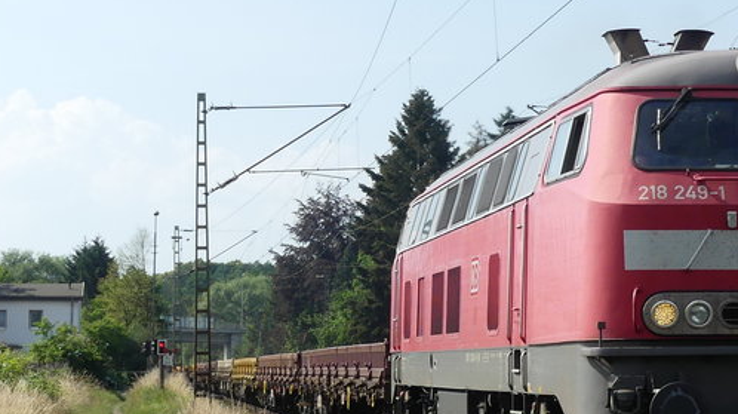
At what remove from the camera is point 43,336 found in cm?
6570

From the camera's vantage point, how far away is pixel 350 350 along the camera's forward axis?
25.6 metres

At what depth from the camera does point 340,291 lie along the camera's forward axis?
80052 millimetres

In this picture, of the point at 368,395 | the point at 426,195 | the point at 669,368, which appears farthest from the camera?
the point at 368,395

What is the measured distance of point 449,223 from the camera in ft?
51.8

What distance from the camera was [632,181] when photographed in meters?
10.0

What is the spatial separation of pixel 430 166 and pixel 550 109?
6203 cm

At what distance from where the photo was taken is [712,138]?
33.8 ft

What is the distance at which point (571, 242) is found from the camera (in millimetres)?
10448

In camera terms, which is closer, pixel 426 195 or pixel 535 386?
pixel 535 386

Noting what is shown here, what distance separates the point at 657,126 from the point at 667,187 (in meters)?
0.52

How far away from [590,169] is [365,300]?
202 ft

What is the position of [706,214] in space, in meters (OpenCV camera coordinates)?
(2.31, 0.05, 9.91)

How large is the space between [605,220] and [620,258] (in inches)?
11.5

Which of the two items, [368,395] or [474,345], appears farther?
[368,395]

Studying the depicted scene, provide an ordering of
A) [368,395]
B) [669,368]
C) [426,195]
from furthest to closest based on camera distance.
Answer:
[368,395]
[426,195]
[669,368]

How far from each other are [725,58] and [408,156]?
6402 cm

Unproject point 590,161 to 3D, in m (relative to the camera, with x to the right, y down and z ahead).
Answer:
(1.58, -0.33, 10.39)

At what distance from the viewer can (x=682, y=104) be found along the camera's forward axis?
10.4 m

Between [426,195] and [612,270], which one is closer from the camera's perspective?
[612,270]

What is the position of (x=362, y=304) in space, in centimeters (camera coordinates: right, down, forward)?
(-29, 478, 7217)

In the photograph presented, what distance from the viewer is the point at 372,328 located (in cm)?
7210

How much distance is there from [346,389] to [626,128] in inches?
589
